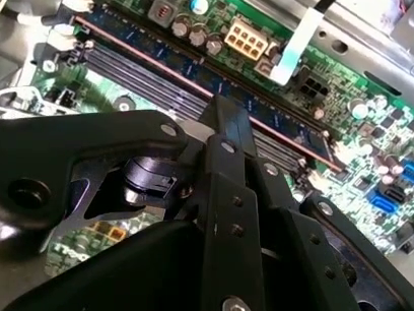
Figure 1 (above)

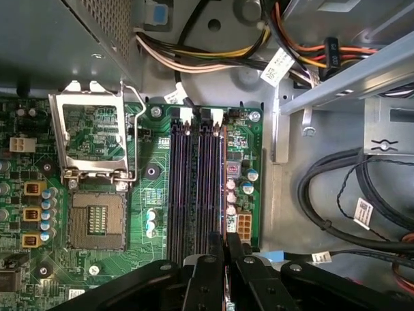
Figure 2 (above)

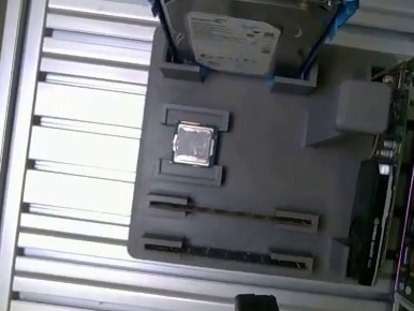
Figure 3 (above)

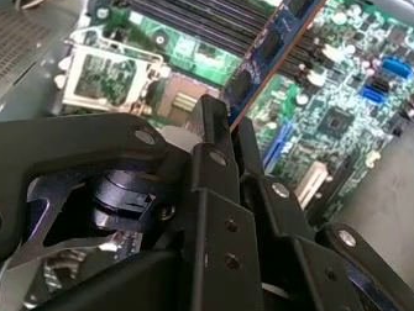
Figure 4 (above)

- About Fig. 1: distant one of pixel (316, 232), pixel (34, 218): pixel (316, 232)
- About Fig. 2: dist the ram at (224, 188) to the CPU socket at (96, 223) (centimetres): 9.5
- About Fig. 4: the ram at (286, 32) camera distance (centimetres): 15.4
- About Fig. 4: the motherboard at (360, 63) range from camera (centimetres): 34.7
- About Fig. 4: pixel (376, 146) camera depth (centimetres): 38.1
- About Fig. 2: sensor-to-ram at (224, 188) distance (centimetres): 19.0
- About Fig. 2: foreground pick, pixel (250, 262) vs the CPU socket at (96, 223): pixel (250, 262)
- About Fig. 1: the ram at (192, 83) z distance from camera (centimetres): 17.2
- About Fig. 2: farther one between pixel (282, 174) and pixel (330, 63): pixel (282, 174)
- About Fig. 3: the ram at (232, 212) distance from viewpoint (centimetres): 36.6
